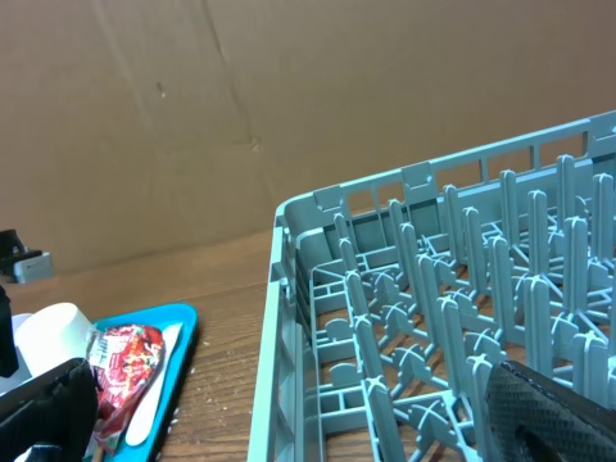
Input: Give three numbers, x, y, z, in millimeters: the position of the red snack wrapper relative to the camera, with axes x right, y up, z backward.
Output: (-156, -118, -390)
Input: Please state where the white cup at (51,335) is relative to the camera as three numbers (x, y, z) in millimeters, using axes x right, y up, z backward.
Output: (-218, -97, -376)
